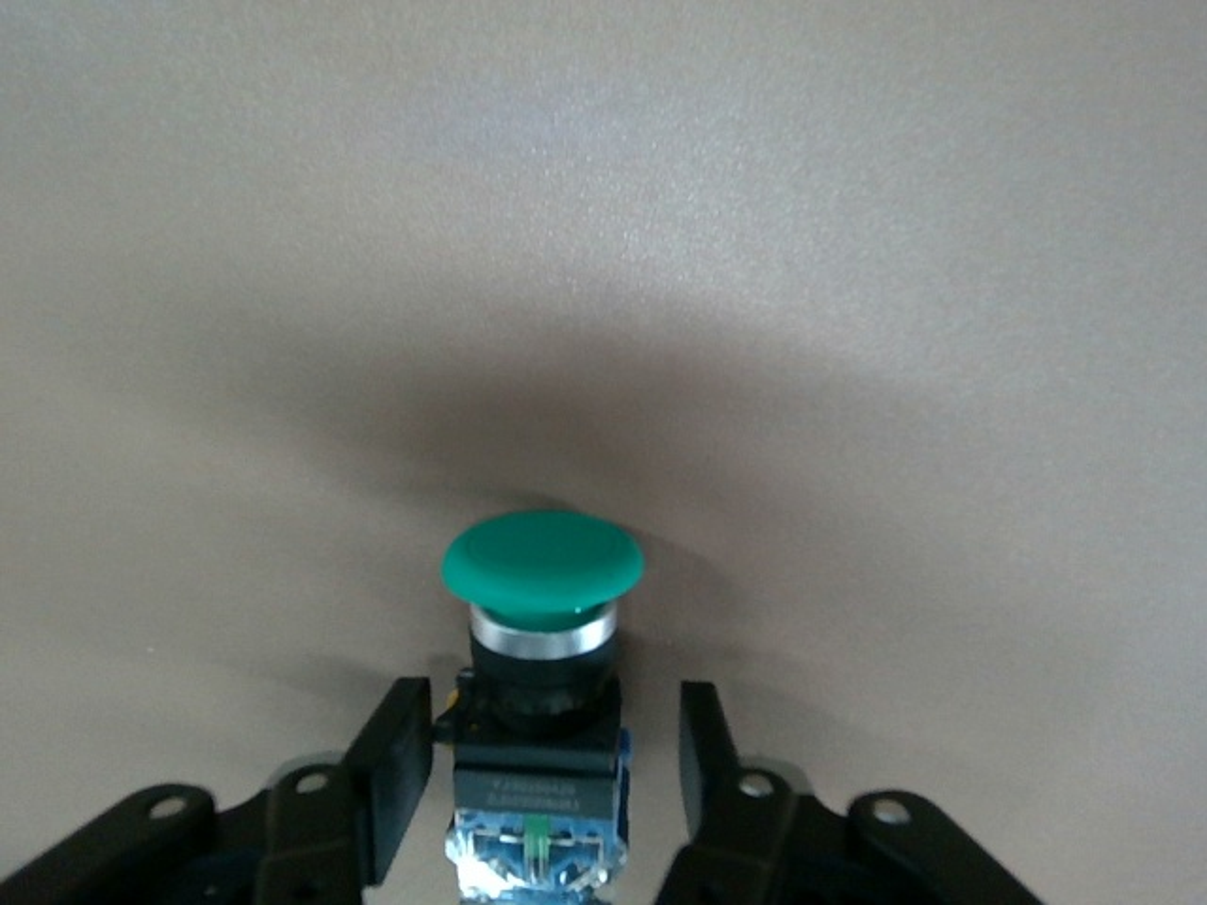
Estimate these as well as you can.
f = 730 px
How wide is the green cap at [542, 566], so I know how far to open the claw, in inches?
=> 1.4 in
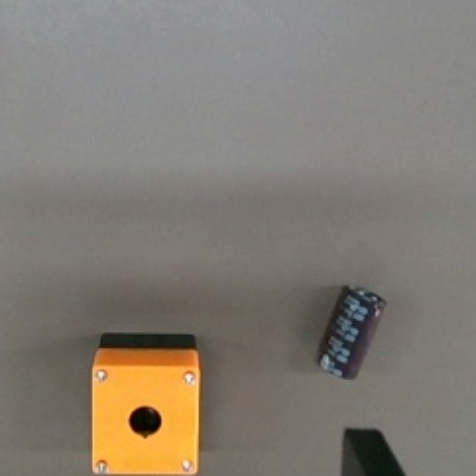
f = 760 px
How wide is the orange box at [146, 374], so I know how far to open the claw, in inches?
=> 2.8 in
